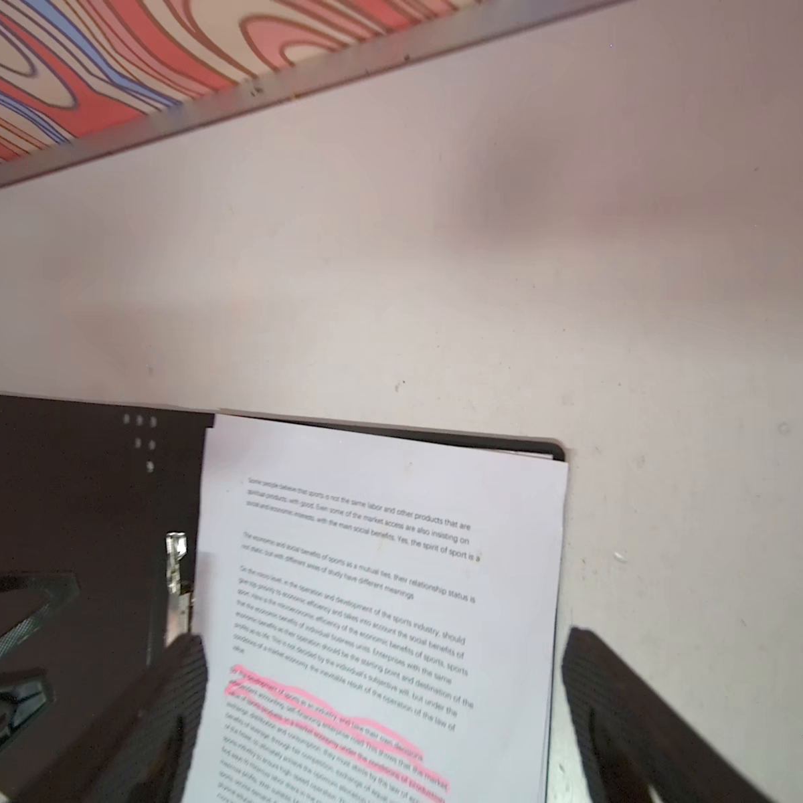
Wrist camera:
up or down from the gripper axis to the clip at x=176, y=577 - down
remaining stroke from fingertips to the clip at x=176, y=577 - 0.154 m
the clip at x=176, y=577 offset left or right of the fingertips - 0.130 m to the left
